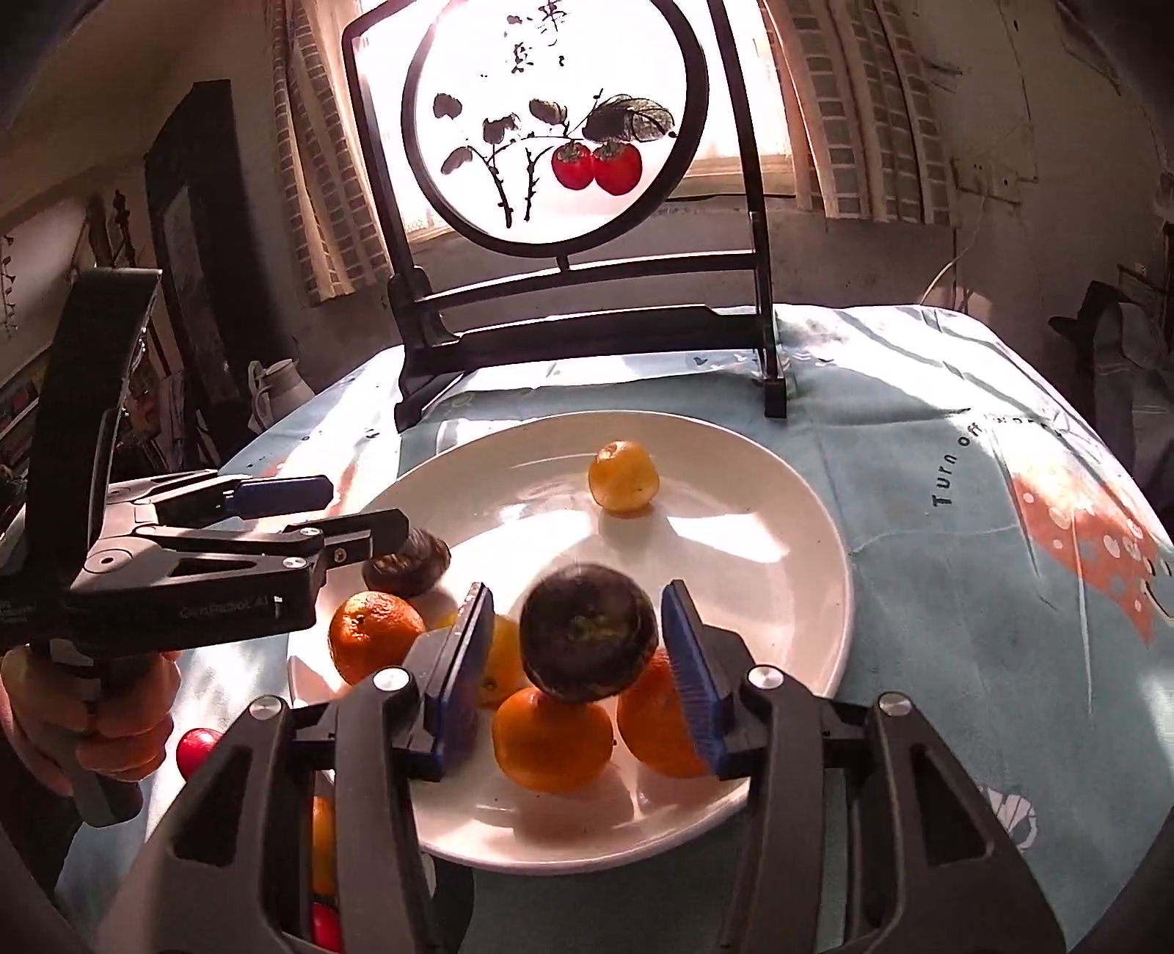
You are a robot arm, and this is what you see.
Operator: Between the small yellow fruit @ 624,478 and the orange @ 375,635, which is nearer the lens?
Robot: orange
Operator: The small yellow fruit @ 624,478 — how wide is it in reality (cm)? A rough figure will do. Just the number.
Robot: 4
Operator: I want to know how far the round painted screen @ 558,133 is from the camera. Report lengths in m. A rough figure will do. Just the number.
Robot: 0.29
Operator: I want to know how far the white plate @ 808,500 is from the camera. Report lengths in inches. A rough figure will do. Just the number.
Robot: 8
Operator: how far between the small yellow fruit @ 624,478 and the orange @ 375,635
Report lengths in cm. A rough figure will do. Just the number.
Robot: 14
